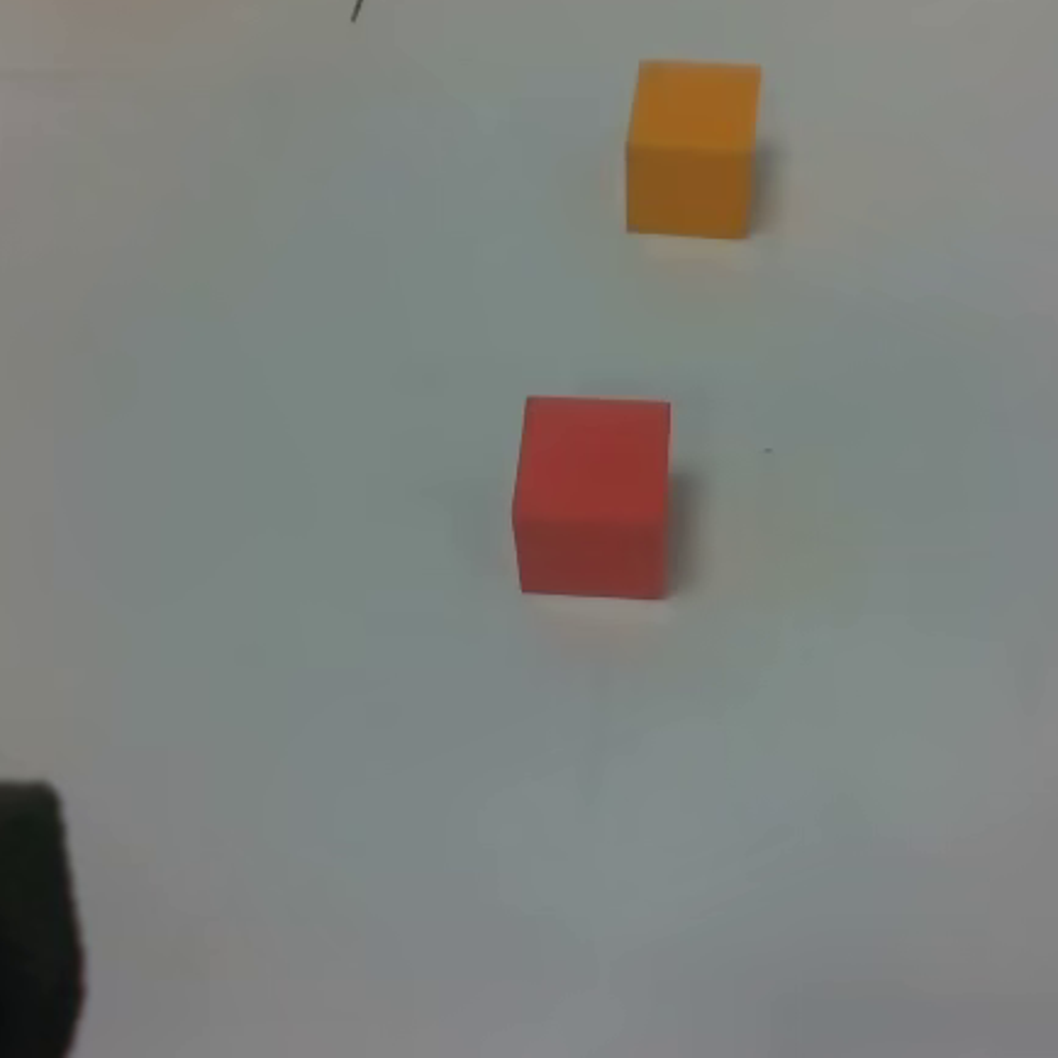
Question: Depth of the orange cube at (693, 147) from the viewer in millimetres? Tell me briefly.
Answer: Close to 467 mm.

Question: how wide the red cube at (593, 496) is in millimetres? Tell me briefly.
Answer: 40 mm, roughly.

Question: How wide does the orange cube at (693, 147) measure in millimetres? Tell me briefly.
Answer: About 40 mm.

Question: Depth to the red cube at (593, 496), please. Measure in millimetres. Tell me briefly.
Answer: I'd say 387 mm.

